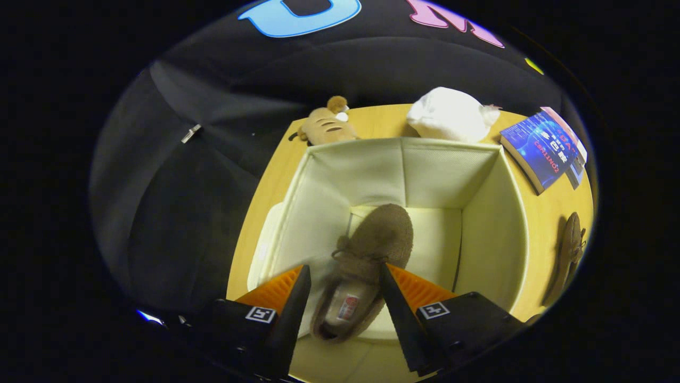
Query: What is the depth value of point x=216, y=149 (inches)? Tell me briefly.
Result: Point x=216, y=149 appears at a camera distance of 25.8 inches.
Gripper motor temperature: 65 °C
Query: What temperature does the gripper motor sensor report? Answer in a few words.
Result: 65 °C
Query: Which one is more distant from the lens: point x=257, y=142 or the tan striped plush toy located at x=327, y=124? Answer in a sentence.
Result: Seen from the camera, of point x=257, y=142 and the tan striped plush toy located at x=327, y=124 the further one is point x=257, y=142.
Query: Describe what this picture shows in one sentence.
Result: A gripper with two orange-and-black fingers reaches into a cream fabric bin holding a brown shoe, with a plush toy, a white item, a book and another dark shoe-like item around it on a wooden table.
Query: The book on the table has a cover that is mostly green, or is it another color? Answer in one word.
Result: Blue
